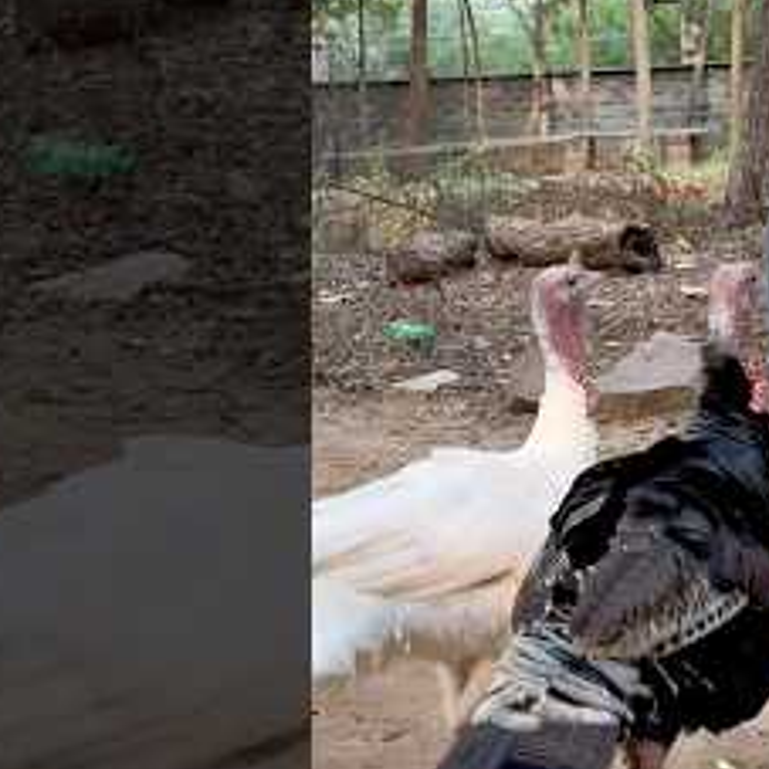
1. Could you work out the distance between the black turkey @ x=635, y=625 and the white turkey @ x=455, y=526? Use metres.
The distance is about 0.35m.
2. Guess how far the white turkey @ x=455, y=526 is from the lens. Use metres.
The white turkey @ x=455, y=526 sits about 4.24m away.
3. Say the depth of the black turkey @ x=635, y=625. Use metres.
It's 4.01m away.
